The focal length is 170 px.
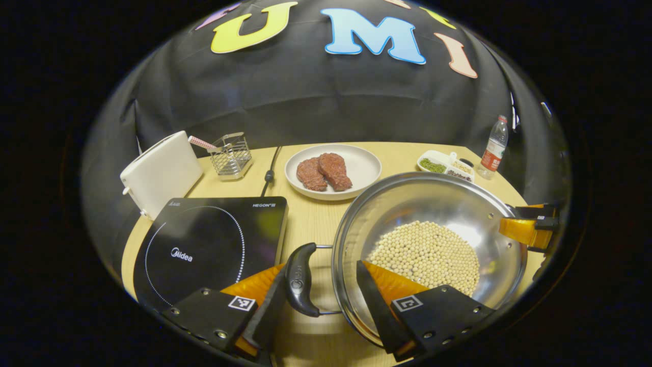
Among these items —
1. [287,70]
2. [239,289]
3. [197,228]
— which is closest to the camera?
[239,289]

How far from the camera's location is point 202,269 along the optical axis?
13.0 centimetres

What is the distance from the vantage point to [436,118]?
483 millimetres

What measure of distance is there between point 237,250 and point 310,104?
1.648 ft

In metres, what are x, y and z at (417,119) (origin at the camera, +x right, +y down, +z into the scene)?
(0.344, -0.287, 0.496)

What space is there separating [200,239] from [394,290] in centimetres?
23.7

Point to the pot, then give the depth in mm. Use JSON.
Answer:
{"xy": [428, 250], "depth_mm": 188}

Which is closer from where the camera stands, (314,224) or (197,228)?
(197,228)

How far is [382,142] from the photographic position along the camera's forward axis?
1.719 feet

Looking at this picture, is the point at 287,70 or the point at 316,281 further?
the point at 287,70

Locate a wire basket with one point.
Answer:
(232, 155)

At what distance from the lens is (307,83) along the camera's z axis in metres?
0.417

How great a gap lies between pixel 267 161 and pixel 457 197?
1.563 feet

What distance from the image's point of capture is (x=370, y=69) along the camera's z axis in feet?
1.258

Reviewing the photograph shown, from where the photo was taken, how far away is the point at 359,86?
1.413 ft

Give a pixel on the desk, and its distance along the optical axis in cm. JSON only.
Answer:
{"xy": [310, 225], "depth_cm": 26.5}

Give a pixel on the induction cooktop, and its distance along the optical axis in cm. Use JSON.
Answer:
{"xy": [204, 250], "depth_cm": 15.3}

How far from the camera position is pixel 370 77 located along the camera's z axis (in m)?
0.405

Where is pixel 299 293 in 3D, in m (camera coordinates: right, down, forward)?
(-0.021, 0.095, 0.100)

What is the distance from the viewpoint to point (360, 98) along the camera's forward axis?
46.0 centimetres

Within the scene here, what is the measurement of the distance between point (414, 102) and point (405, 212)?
490mm
